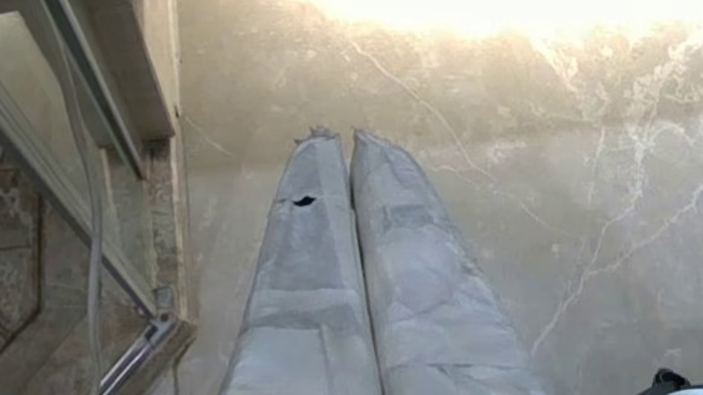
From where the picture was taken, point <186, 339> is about 28 inches away.
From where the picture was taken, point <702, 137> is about 33 inches away.
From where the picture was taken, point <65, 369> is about 26 inches away.
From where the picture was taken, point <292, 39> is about 33 inches away.
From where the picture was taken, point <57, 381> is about 26 inches away.
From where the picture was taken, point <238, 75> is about 32 inches away.
